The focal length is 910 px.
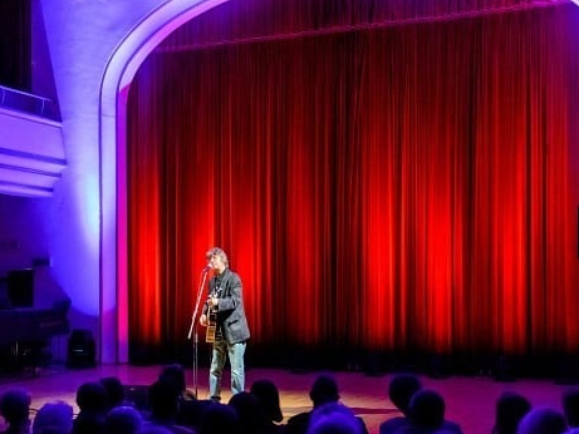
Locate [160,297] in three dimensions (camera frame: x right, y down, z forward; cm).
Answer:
(-190, 119, 1326)

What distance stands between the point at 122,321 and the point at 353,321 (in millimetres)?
3484

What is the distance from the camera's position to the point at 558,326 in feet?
36.9

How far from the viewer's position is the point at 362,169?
489 inches

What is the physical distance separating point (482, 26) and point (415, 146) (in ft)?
5.56

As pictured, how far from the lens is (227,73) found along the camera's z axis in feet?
43.0

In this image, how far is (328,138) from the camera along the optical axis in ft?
41.2

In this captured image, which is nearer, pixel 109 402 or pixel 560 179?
pixel 109 402

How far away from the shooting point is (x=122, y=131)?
44.5ft

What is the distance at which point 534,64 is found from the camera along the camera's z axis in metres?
11.5

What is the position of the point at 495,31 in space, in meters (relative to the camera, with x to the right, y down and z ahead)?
(2.56, -2.30, 11.72)

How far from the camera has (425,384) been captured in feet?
36.5

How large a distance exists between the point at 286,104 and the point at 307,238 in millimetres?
1880

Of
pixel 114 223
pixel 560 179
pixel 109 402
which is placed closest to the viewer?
pixel 109 402

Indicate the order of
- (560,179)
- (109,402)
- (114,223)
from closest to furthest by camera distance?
(109,402)
(560,179)
(114,223)

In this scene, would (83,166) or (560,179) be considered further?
(83,166)

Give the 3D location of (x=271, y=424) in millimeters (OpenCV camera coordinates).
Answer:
(-107, 1259, 5486)

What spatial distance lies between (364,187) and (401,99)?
1.25m

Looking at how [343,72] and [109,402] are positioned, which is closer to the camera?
[109,402]

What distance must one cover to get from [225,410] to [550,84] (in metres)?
8.67

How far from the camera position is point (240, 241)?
13.0m

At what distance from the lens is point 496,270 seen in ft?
38.2

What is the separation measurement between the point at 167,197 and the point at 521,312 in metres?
5.29
